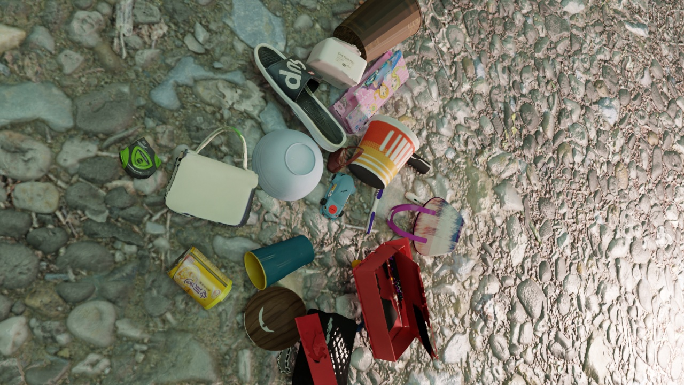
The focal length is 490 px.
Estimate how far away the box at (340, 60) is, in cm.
105.0
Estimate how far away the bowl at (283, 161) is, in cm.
98.4
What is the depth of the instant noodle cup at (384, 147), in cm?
106.8
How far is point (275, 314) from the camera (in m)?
0.924
